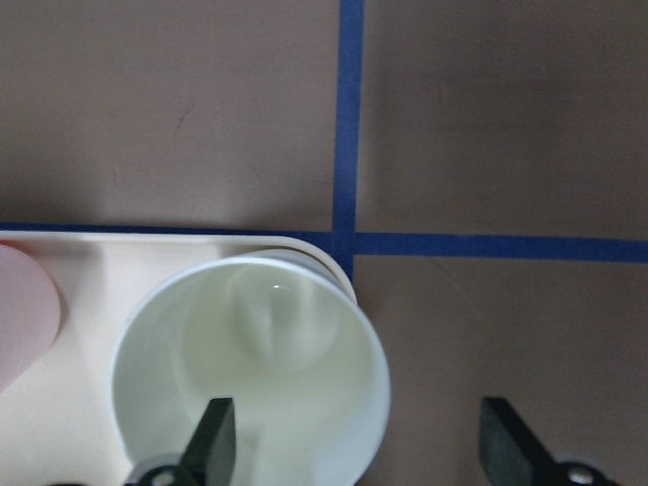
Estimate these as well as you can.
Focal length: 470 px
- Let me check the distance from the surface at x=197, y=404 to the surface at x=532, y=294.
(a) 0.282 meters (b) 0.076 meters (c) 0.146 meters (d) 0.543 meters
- c
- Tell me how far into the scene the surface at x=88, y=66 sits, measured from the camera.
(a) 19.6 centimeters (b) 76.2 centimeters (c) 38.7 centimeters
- a
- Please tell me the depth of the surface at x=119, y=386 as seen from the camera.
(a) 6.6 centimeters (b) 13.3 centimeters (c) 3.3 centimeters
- b
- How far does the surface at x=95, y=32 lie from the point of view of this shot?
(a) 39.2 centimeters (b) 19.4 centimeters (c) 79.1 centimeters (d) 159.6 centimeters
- b
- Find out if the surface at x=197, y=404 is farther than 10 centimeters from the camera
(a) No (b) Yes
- b
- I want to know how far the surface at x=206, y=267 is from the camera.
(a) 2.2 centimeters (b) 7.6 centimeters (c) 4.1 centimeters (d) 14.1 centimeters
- d
